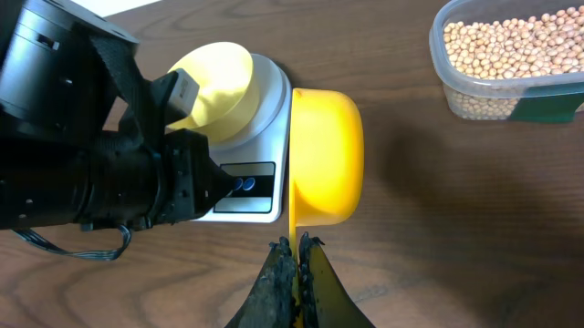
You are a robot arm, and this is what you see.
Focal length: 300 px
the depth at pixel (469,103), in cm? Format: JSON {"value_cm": 26.2}
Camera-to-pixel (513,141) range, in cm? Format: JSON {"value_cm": 26.9}
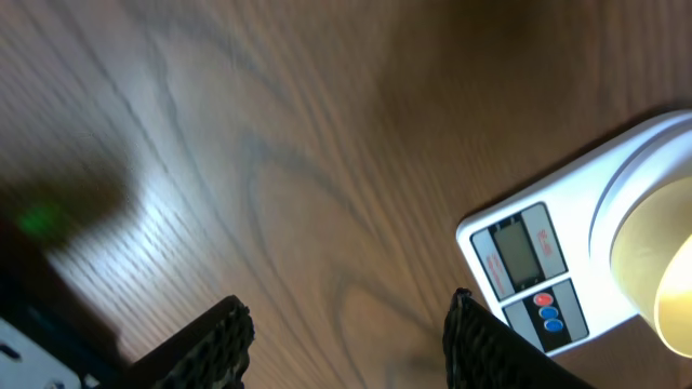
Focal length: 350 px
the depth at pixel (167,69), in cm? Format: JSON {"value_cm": 19.3}
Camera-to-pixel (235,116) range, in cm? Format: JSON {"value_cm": 20.7}
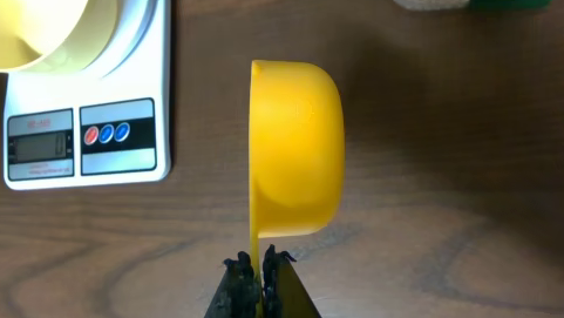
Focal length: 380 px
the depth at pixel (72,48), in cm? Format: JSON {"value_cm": 24.2}
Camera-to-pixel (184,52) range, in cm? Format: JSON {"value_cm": 30.5}
